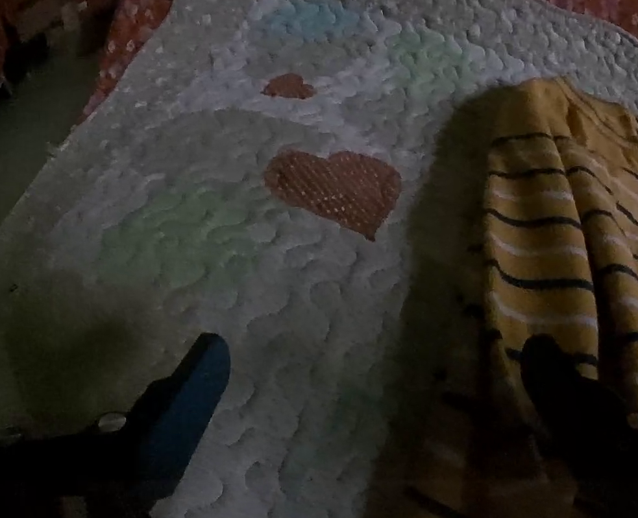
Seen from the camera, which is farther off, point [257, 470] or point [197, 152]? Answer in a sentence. When point [257, 470] and point [197, 152] are compared by camera distance, the farther is point [197, 152].
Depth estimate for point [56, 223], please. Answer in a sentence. The depth of point [56, 223] is 23.6 centimetres.
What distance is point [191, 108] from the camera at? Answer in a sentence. The camera is separated from point [191, 108] by 31.3 centimetres.
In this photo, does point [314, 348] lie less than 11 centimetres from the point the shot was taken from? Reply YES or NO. NO
